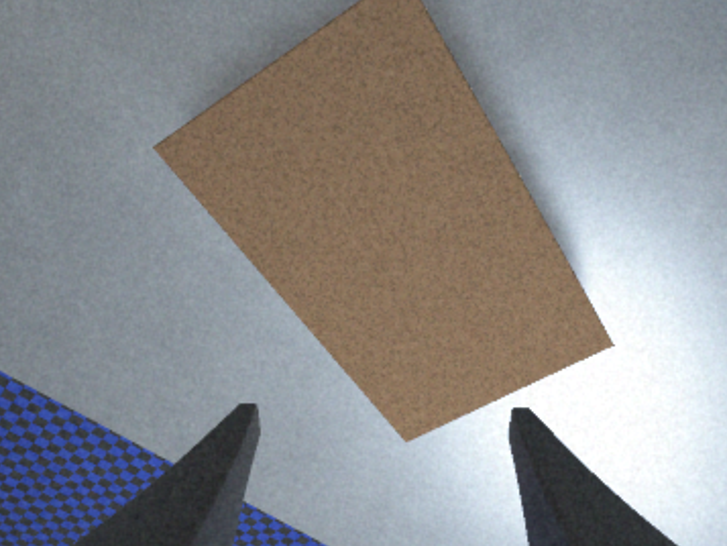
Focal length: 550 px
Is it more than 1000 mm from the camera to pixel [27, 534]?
Yes
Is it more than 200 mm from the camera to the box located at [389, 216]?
Yes
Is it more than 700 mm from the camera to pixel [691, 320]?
No
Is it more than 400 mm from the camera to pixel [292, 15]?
No
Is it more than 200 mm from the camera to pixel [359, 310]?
Yes
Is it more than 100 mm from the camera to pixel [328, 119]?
Yes
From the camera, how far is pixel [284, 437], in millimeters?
Somewhere near 363 mm.
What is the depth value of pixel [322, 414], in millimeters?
Estimated at 352 mm.
